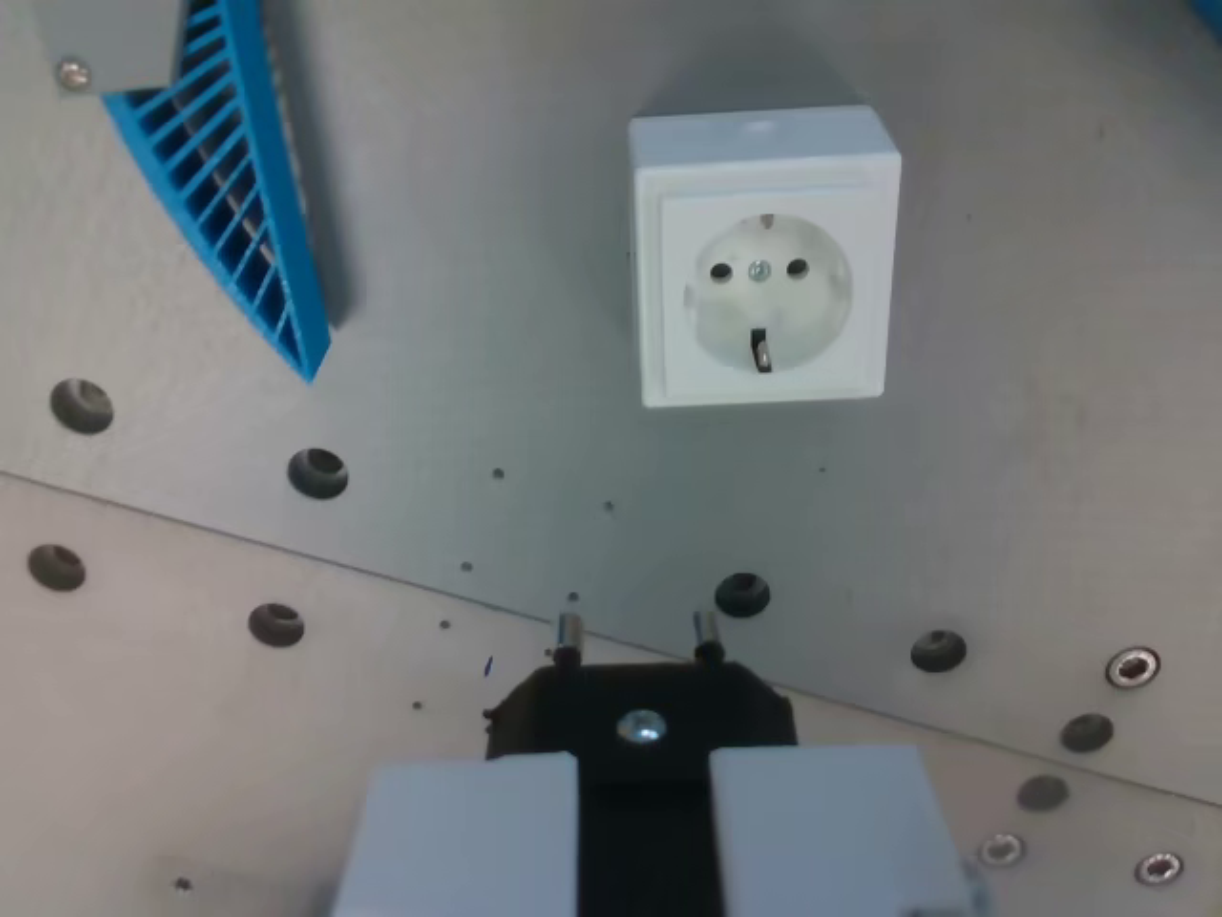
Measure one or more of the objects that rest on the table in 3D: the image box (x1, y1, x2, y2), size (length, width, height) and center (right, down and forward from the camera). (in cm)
white power socket: [630, 105, 901, 407]; [6.2, 6.0, 5.1]; [3.6, -5.3, 29.5] cm

